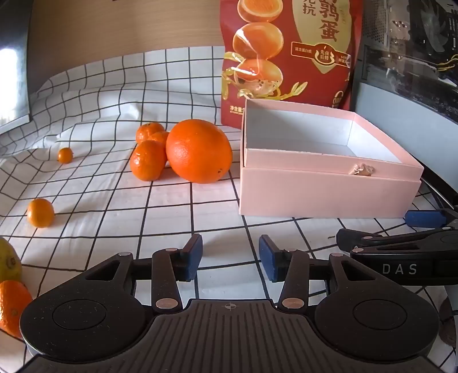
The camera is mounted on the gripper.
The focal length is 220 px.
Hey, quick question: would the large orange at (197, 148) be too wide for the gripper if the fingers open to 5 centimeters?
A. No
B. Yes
B
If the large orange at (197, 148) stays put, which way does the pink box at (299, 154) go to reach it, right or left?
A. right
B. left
B
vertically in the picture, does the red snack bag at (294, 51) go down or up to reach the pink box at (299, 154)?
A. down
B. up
A
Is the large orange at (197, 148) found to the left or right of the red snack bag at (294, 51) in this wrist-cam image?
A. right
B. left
B
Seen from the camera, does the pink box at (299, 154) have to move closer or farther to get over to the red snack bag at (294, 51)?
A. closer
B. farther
B
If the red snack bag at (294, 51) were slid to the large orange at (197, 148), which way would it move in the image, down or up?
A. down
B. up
A
